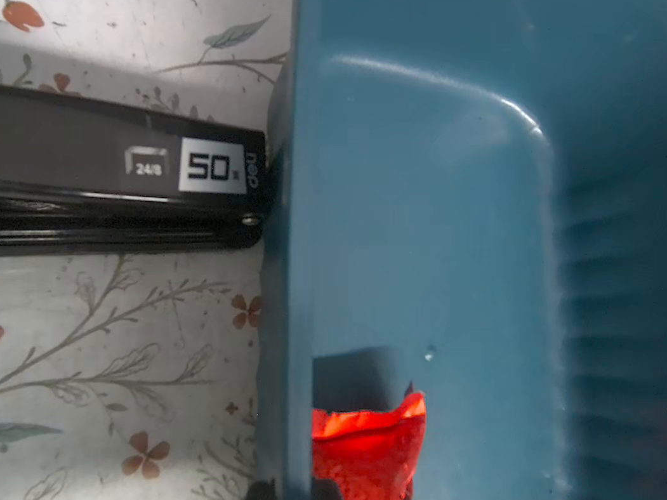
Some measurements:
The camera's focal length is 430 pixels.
Between the surface at (352, 228) and the surface at (248, 182), the nearer to the camera turns out to be the surface at (248, 182).
In this image, the depth of the surface at (348, 299) is roughly six inches.
In this image, the depth of the surface at (164, 272) is roughly five inches.
By my estimate, the surface at (468, 431) is seven inches from the camera.
The straight-line distance between the surface at (164, 272) and the surface at (468, 431) is five inches.
